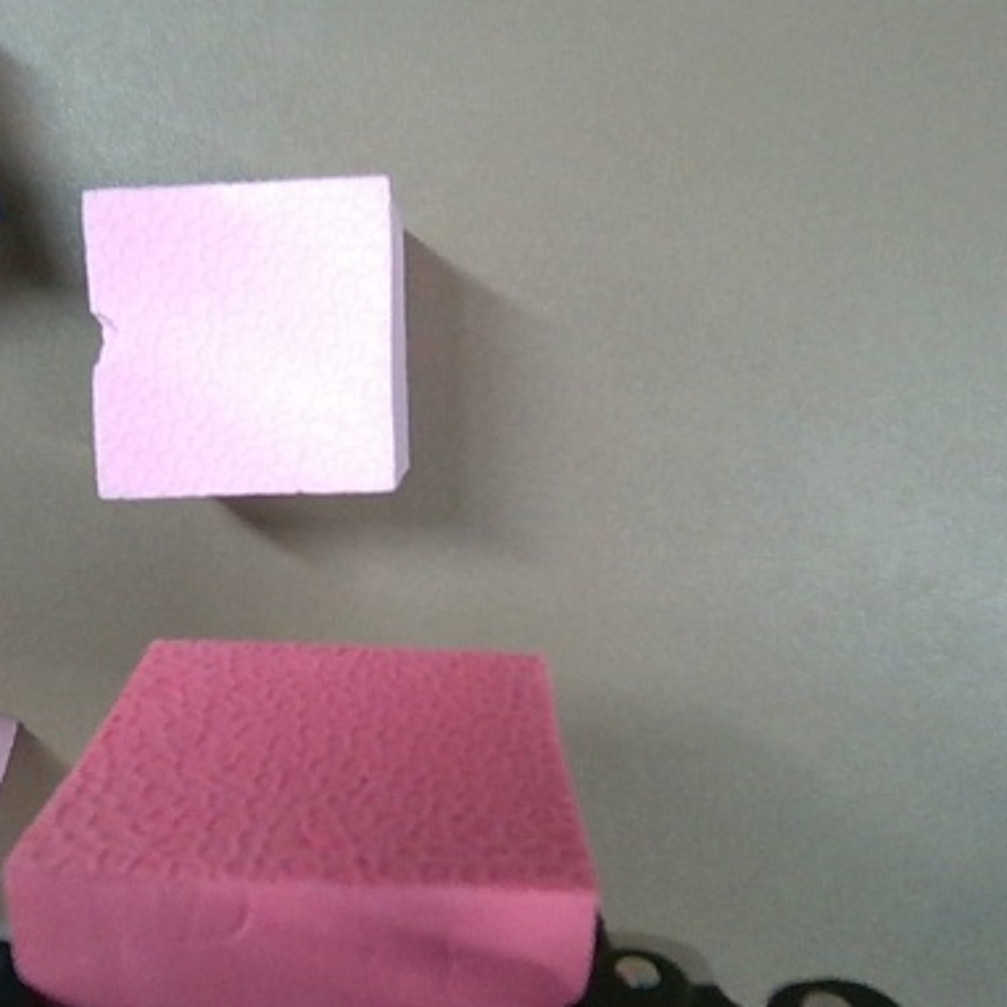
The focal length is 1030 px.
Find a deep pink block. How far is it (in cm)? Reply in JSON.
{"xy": [307, 852], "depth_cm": 10.4}
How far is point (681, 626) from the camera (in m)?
0.259
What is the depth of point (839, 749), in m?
0.259
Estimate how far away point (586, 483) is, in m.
0.257
